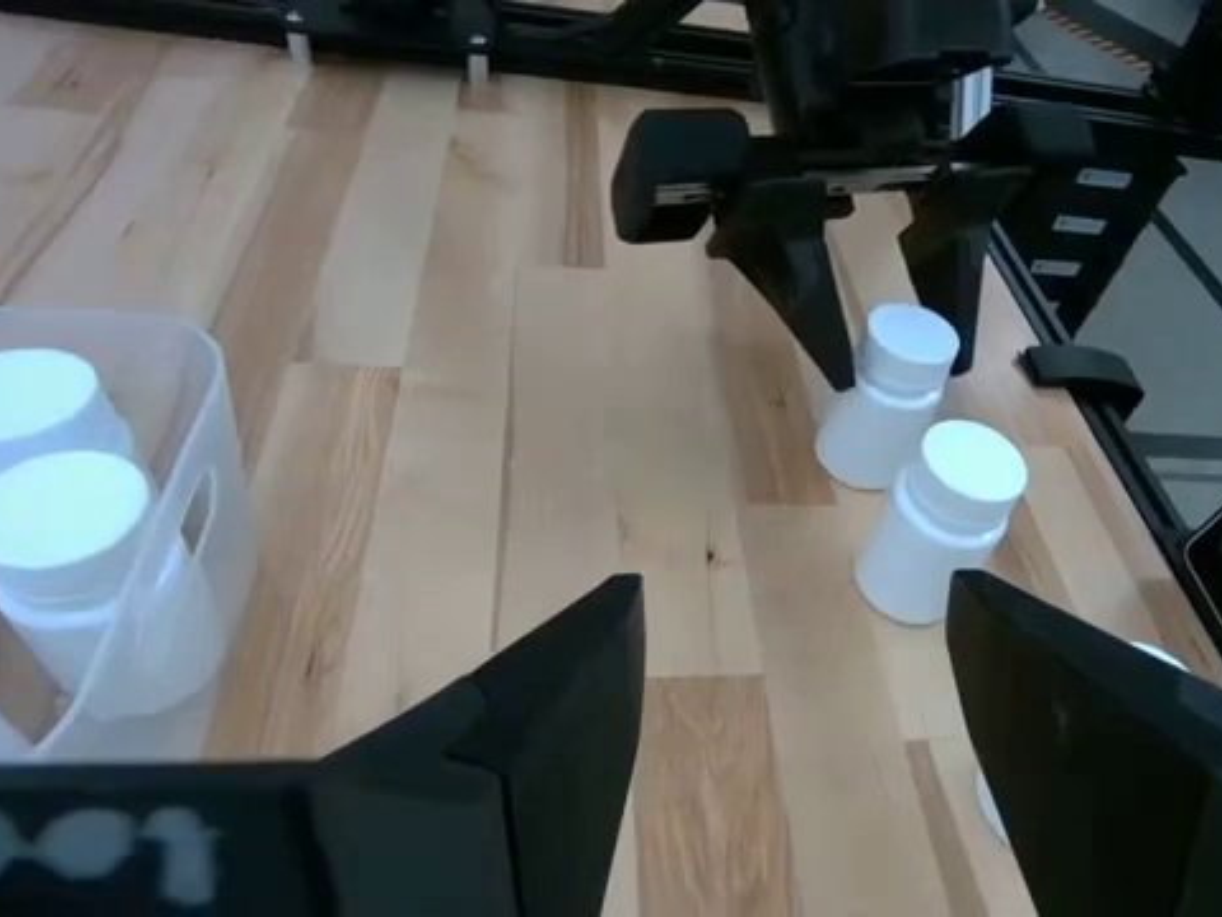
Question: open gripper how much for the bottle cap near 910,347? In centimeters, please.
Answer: 3.3 centimeters, roughly.

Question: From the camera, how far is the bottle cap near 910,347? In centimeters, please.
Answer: 30.2 centimeters, roughly.

